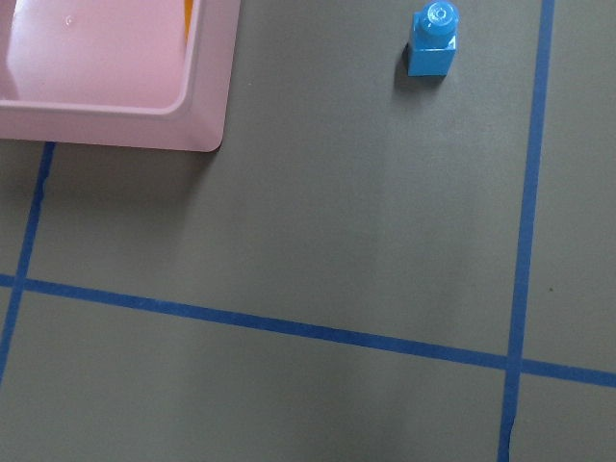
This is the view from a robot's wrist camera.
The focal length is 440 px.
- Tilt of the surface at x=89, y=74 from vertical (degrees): 90
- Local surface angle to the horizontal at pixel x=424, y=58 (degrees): 88
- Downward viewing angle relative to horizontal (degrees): 80
